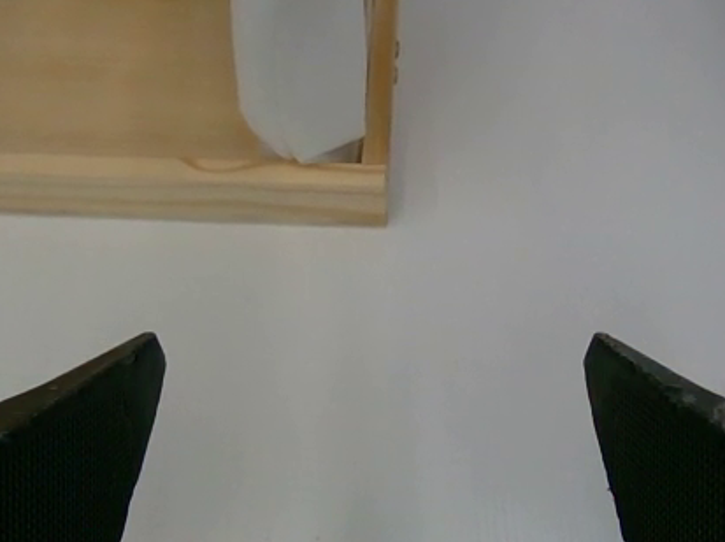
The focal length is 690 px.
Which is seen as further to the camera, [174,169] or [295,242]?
[295,242]

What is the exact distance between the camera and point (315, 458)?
1.296 feet

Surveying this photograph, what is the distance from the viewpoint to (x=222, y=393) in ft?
1.355

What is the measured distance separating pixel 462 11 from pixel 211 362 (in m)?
0.335

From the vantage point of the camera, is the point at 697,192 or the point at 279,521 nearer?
the point at 279,521

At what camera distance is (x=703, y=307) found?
42.5cm

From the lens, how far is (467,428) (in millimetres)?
399

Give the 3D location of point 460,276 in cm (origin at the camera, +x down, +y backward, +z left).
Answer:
(0.3, -44.0, -6.3)

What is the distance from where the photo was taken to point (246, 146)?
1.592 ft

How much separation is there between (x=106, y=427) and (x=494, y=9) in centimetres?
50.3

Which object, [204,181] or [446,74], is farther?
[446,74]

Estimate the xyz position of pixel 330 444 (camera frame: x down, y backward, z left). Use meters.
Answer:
(0.100, -0.398, 0.018)

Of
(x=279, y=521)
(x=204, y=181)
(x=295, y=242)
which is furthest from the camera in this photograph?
(x=295, y=242)

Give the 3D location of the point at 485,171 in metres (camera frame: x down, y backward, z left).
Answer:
(-0.070, -0.474, -0.085)

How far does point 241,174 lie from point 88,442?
0.318 m

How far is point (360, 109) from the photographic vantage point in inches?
14.72

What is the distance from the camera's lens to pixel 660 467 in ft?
0.359

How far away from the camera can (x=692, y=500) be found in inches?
3.88

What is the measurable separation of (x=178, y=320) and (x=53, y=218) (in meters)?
0.119

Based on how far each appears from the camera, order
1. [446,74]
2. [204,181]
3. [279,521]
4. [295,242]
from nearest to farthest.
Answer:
1. [279,521]
2. [204,181]
3. [295,242]
4. [446,74]

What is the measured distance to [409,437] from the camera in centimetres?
39.8

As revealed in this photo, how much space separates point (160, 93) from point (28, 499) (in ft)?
1.491
